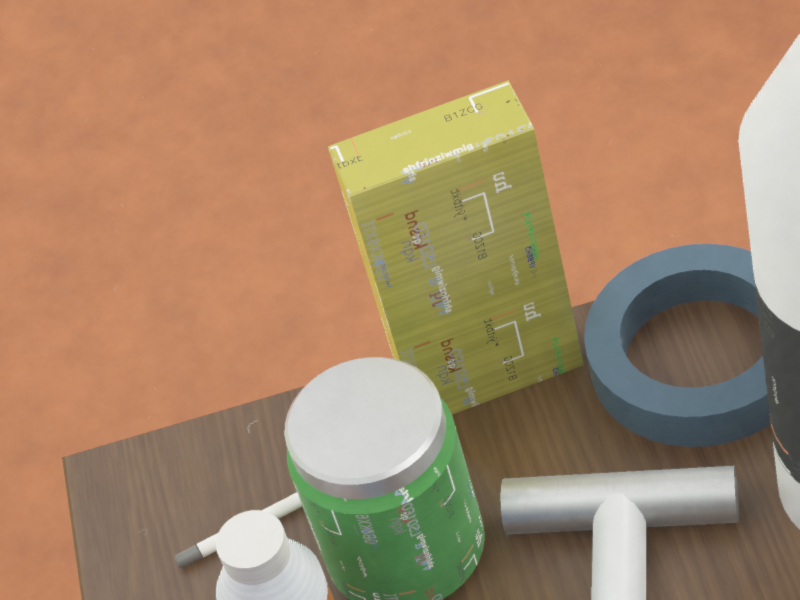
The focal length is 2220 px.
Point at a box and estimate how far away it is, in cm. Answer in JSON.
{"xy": [462, 246], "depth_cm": 104.2}
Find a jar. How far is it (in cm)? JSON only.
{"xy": [384, 481], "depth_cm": 97.6}
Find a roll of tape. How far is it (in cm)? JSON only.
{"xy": [653, 398], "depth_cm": 107.6}
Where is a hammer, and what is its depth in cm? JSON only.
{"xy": [620, 514], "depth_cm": 103.4}
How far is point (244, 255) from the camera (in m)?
2.17
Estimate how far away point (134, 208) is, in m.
2.24
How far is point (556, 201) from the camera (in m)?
2.13
